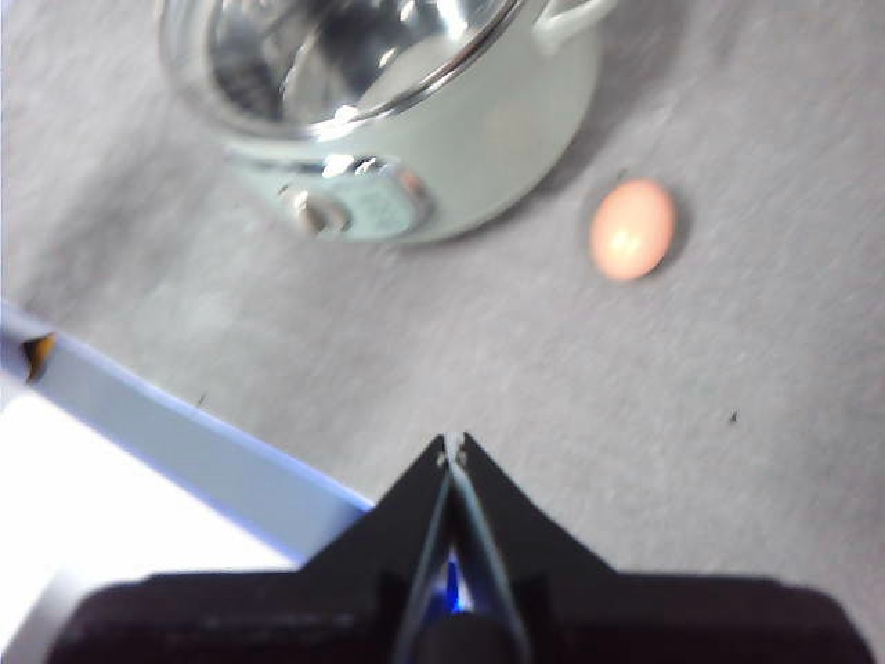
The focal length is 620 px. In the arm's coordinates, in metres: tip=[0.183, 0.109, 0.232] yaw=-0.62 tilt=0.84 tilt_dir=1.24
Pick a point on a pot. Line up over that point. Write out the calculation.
Pot: at (458, 125)
Going straight down, the gripper lands at: (577, 548)
Gap right in the picture ≈ -0.033 m
Gap up in the picture ≈ 0.192 m
Picture right, in the arm's axes = (cos(yaw), sin(yaw)) = (cos(-0.62), sin(-0.62)) = (0.814, -0.581)
Picture up, in the arm's axes = (-sin(yaw), cos(yaw)) = (0.581, 0.814)
Move = gap right × picture right + gap up × picture up = -0.033 × (0.814, -0.581) + 0.192 × (0.581, 0.814) = (0.085, 0.175) m
New position = tip + move = (0.183, 0.109) + (0.085, 0.175) = (0.268, 0.284) m
Distance to move = √(0.085² + 0.175²) = 0.195 m
Lined up already (within 0.02 m)? 0.195 ≥ 0.02, so no
